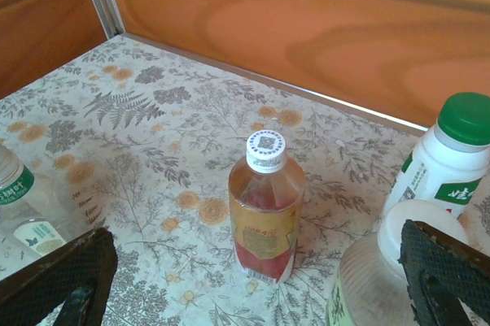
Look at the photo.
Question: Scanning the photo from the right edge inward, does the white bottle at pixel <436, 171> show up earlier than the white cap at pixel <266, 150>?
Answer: yes

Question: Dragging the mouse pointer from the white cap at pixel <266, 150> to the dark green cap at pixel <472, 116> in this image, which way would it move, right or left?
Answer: right

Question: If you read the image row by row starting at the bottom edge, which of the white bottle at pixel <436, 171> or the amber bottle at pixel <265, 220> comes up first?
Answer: the amber bottle

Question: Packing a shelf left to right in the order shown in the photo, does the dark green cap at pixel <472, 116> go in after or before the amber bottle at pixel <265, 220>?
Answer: after

